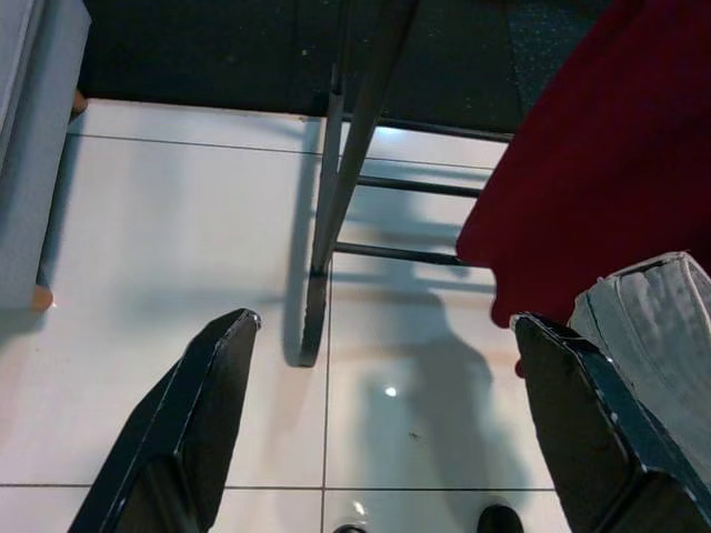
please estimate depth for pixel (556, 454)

Roughly 8.6 cm.

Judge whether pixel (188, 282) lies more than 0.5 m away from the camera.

yes

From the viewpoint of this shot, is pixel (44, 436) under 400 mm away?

no

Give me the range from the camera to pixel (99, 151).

Somewhere near 77.5 cm.

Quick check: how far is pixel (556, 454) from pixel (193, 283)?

Looks like 68.5 cm.

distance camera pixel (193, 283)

Pixel (193, 283) sits about 70.5 cm away.

